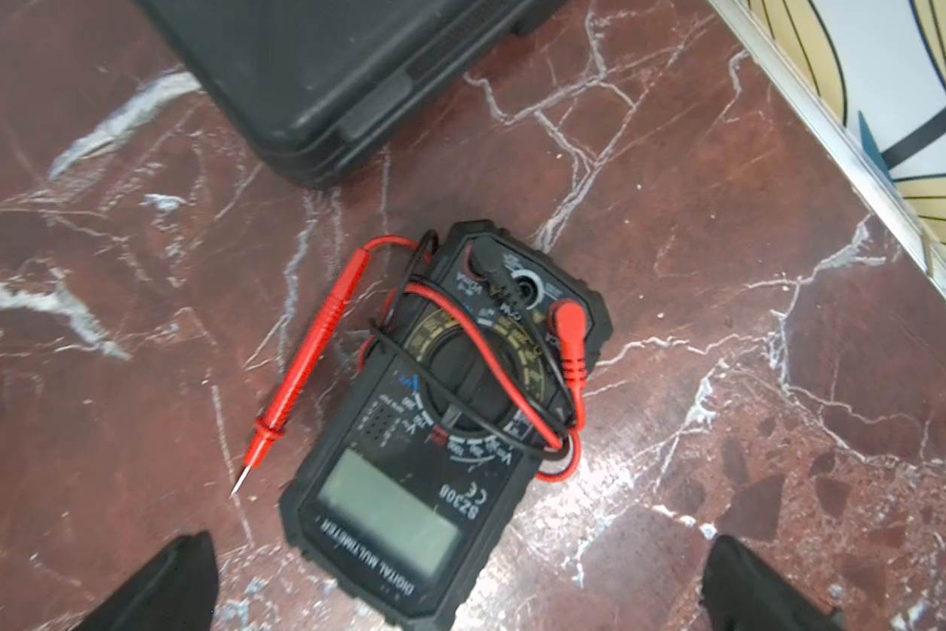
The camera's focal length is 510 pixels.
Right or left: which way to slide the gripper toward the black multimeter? left
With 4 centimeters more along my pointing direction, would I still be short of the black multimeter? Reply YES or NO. YES
